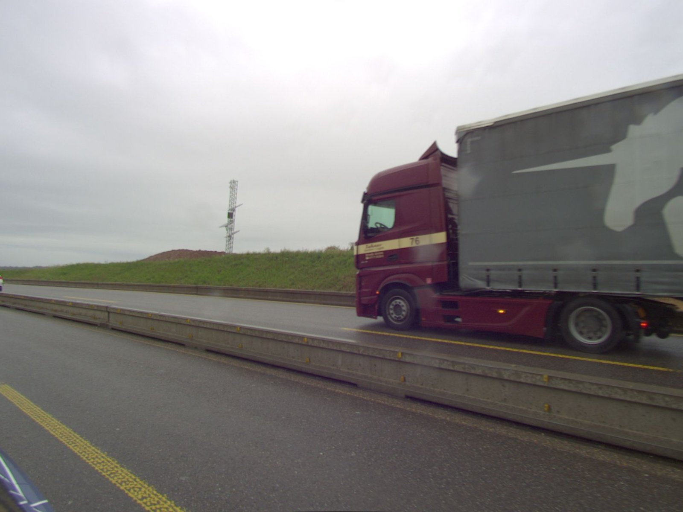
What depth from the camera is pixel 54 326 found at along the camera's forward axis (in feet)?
34.4

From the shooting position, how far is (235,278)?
101 feet

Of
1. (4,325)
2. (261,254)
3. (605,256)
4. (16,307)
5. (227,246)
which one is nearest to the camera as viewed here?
(605,256)

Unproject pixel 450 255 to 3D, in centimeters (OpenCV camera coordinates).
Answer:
(218, 0, 845)

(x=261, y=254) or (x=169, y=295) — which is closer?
(x=169, y=295)

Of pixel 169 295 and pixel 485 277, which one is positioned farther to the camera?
pixel 169 295

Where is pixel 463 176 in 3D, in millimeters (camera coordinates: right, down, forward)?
(2376, -1496, 8258)

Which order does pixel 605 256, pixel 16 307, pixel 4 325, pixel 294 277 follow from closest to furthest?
1. pixel 605 256
2. pixel 4 325
3. pixel 16 307
4. pixel 294 277

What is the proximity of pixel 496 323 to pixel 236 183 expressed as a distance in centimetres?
4913

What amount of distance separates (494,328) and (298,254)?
2429 cm

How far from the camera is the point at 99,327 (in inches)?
391

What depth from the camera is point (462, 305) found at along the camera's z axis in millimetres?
8344

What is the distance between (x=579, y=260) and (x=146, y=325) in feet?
26.8

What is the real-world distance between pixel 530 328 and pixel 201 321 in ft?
26.2

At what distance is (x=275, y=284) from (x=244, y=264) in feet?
21.0

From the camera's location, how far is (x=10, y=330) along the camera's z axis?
9.98m

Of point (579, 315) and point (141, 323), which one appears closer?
point (579, 315)

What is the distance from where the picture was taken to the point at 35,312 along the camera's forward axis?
43.5ft

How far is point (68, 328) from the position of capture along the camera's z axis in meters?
10.8

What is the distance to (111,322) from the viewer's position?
985cm

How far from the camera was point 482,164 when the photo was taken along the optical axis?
8022 millimetres

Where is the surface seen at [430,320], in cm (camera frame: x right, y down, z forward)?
(185, 131, 890)

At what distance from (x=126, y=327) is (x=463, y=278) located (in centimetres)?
718
